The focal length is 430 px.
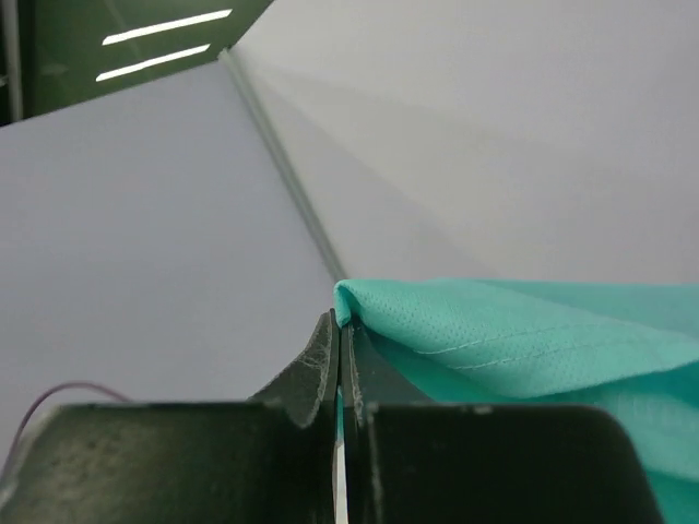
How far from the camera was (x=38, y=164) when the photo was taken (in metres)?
0.75

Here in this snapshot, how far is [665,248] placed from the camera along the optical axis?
528mm

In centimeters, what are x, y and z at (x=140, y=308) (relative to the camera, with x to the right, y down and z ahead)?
(-41.0, 9.0, 84.0)

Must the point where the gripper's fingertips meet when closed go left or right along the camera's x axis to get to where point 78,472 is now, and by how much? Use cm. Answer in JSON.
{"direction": "left", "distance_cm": 1.8}

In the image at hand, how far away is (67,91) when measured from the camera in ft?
8.19

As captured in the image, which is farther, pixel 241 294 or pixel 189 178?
pixel 241 294

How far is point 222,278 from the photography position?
0.94 metres

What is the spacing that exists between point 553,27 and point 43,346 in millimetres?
919

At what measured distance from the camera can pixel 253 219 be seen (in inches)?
38.89

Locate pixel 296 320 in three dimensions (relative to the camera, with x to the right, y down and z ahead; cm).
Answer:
(-12.5, 14.1, 105.2)

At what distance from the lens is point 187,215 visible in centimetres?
89.9

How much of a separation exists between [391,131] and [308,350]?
67.8cm

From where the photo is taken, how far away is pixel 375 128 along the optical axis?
0.75m

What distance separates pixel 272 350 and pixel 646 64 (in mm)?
858

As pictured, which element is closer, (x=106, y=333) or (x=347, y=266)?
(x=106, y=333)

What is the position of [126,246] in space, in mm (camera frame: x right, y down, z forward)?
(-432, -33, 829)

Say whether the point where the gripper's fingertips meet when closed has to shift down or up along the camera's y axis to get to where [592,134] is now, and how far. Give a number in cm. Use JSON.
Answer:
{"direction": "up", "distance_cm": 17.7}

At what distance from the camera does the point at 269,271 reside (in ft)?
3.31

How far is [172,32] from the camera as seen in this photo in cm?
236.0

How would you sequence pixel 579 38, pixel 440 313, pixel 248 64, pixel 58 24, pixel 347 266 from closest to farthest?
1. pixel 440 313
2. pixel 579 38
3. pixel 248 64
4. pixel 347 266
5. pixel 58 24

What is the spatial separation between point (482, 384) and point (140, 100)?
0.92m

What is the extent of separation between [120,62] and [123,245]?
84.58 inches

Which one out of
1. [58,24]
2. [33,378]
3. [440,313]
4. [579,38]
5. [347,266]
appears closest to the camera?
[440,313]

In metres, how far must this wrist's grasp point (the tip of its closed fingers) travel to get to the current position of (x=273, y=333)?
0.89

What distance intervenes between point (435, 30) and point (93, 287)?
2.400 ft

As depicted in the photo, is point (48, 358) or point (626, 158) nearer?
point (626, 158)

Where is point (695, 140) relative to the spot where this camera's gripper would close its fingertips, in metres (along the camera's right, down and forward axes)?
(0.372, -0.152, 0.301)
